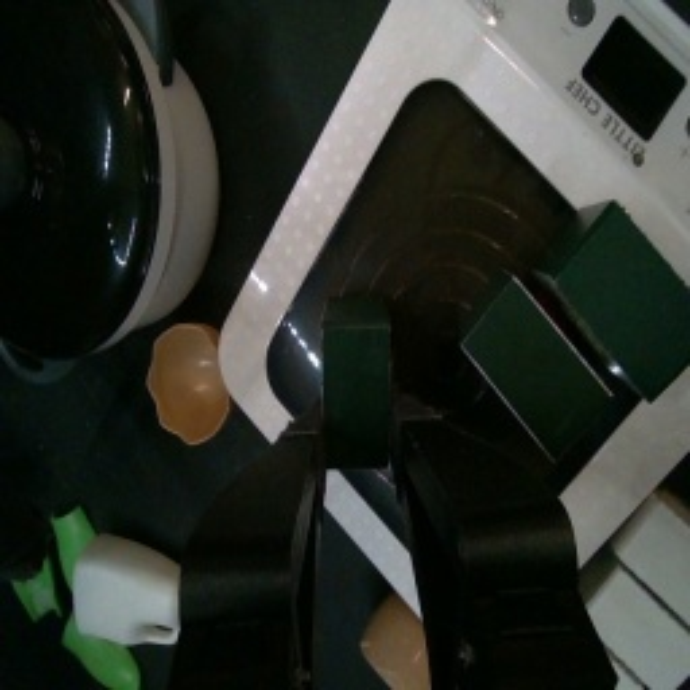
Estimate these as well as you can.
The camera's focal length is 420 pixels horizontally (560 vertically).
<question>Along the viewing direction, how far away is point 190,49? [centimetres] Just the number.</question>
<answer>19.4</answer>
